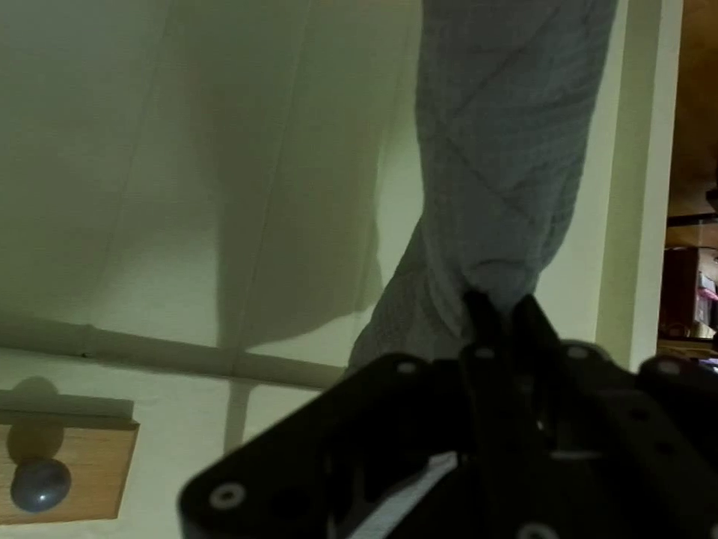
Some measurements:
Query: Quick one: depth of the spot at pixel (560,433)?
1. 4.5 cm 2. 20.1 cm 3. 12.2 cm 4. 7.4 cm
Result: 3.
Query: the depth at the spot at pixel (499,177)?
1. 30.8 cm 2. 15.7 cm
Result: 2.
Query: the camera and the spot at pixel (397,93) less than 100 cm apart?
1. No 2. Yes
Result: 2.
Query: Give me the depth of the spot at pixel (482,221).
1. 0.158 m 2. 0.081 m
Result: 1.
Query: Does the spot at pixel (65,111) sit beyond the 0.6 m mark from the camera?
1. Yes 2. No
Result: 2.
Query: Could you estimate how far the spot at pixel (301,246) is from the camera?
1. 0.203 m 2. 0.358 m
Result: 2.
